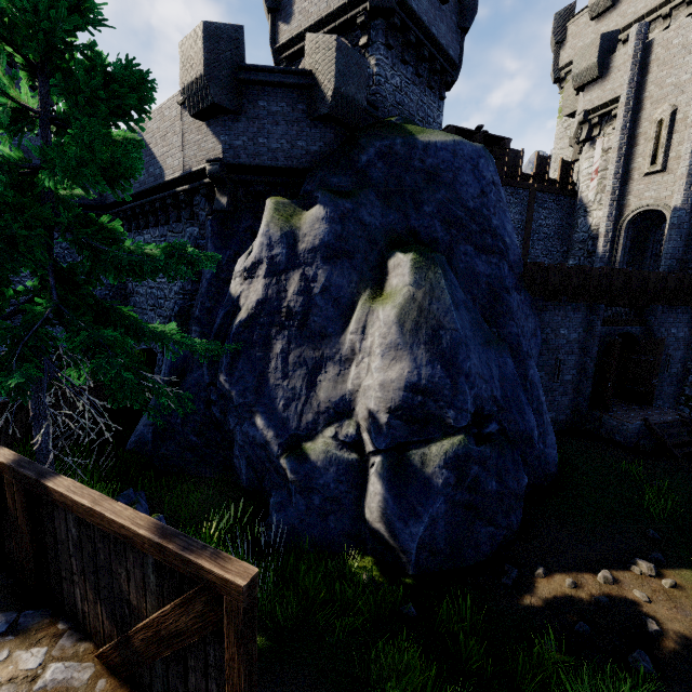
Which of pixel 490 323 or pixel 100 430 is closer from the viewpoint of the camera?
pixel 490 323

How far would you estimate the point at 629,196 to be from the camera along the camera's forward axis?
16.4 m

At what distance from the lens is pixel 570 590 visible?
5883 millimetres

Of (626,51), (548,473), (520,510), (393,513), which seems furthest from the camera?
(626,51)

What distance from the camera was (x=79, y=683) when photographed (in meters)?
3.04

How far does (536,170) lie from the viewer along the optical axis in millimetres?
19891

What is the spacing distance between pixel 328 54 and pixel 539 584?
13.0m

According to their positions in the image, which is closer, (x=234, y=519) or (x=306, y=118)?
(x=234, y=519)

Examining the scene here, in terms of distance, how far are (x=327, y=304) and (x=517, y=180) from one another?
1759 cm

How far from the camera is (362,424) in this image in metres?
7.11

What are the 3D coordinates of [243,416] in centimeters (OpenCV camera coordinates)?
(-230, 159, 778)

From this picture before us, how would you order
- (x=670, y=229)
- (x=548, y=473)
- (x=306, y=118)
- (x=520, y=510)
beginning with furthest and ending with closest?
1. (x=670, y=229)
2. (x=306, y=118)
3. (x=548, y=473)
4. (x=520, y=510)

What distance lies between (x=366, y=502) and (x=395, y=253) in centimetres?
549

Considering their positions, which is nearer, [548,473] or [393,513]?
[393,513]

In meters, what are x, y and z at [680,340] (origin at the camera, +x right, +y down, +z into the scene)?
(13.65, -0.24, 14.12)

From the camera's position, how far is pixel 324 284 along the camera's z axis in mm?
8141

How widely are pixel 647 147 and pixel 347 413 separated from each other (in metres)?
19.1

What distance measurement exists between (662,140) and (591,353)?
35.6ft

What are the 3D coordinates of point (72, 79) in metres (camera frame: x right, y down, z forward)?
(-4.86, -4.75, 6.16)

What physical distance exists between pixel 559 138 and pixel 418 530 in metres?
28.6

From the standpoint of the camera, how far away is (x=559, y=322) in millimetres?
11750

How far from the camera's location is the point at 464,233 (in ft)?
32.2

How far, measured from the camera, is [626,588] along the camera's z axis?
19.3 feet
